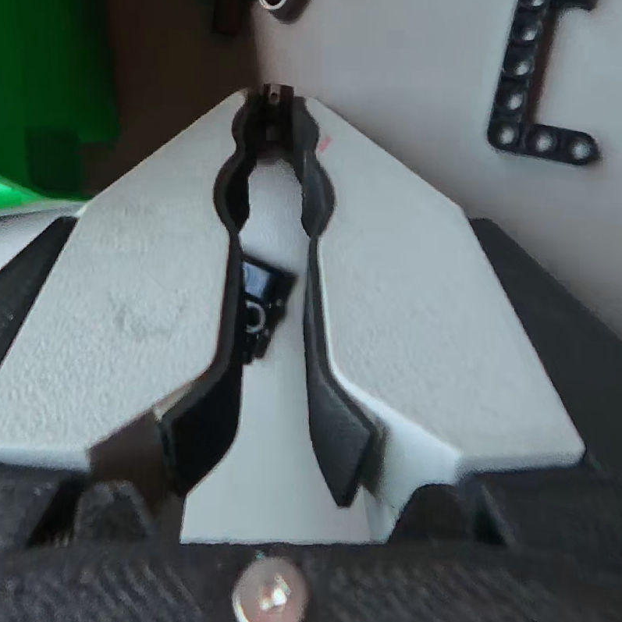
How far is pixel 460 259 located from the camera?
9.0 cm

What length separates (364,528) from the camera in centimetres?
17.2

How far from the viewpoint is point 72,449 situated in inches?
2.69

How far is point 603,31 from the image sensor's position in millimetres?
138

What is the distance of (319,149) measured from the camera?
10.8 cm

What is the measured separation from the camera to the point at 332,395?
0.248 ft

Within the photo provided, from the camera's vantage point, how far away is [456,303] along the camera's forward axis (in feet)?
0.276
